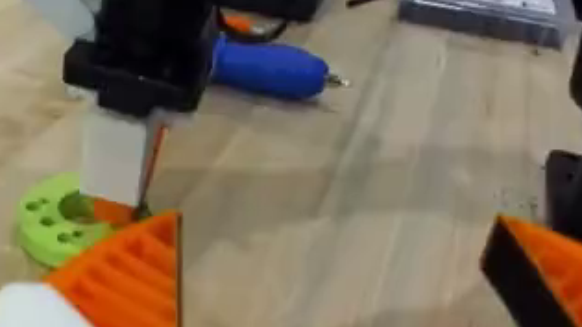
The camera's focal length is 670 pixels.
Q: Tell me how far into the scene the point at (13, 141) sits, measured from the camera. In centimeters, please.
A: 50.2cm
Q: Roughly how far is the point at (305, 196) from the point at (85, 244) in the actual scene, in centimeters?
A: 17.7cm
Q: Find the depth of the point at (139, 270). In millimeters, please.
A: 161mm
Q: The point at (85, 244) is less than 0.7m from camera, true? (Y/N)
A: Y
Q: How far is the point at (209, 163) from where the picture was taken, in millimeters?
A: 520mm
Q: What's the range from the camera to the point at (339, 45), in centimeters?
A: 76.2cm
